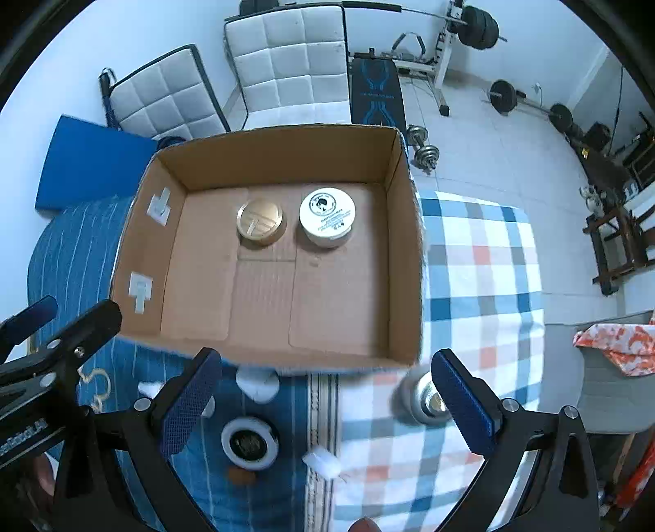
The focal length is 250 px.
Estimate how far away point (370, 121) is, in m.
1.113
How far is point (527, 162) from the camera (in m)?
1.198
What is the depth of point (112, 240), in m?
0.359
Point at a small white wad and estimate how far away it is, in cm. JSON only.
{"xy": [323, 459], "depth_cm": 24.7}
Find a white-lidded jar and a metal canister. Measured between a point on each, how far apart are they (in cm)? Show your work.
White-lidded jar: pixel (326, 216), depth ≈ 29.4 cm
Metal canister: pixel (421, 403), depth ≈ 23.8 cm
Gap in the image plane ≈ 23.5 cm
Depth gap = 29.4 − 23.8 = 5.6 cm
Straight-line distance = √(gap in the image plane² + depth gap²) = √(23.5² + 5.6²) = 24.2 cm
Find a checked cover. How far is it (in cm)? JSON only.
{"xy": [483, 278], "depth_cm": 30.7}
